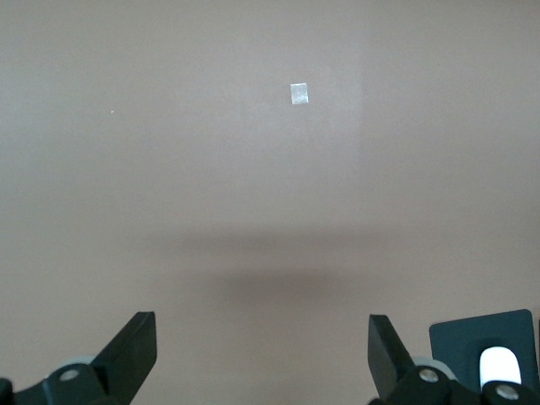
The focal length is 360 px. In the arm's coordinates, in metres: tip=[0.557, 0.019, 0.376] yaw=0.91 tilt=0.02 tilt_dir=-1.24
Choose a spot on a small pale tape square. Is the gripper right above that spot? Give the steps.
Small pale tape square: at (298, 88)
Where the gripper would land: (282, 200)
Gap right in the image ≈ 0.026 m
Gap up in the image ≈ 0.165 m
Image right, in the arm's axes = (cos(yaw), sin(yaw)) = (cos(0.91), sin(0.91)) = (0.614, 0.790)
Image up, in the arm's axes = (-sin(yaw), cos(yaw)) = (-0.790, 0.614)
Move = gap right × image right + gap up × image up = 0.026 × (0.614, 0.790) + 0.165 × (-0.790, 0.614) = (-0.114, 0.122) m
Target = tip + move = (0.557, 0.019) + (-0.114, 0.122) = (0.443, 0.141) m
Length of the move = √((-0.114)² + 0.122²) = 0.167 m
Lined up (within 0.02 m)? 0.167 ≥ 0.02, so no
